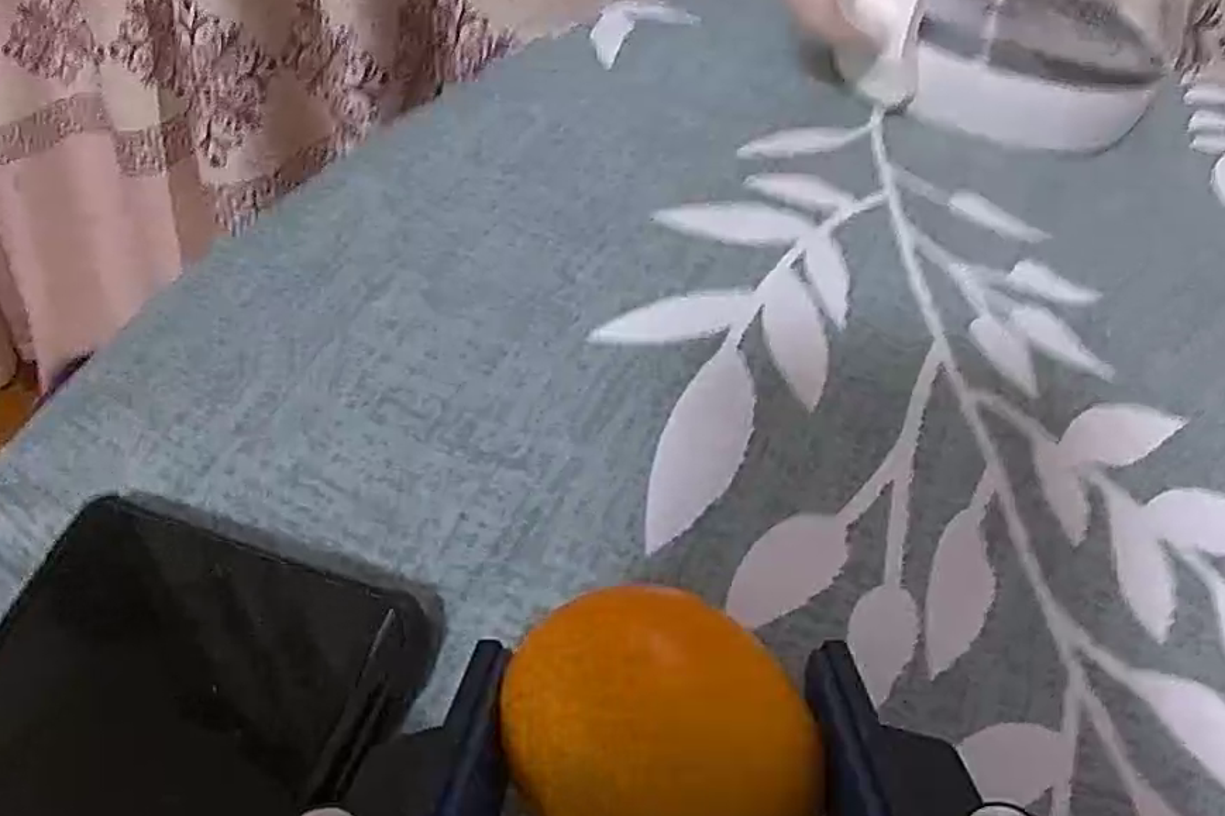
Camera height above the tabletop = 13cm.
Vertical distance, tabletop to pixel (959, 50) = 2cm.
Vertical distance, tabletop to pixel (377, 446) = 0cm.
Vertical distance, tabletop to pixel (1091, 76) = 3cm.
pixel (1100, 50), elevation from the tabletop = 3cm.
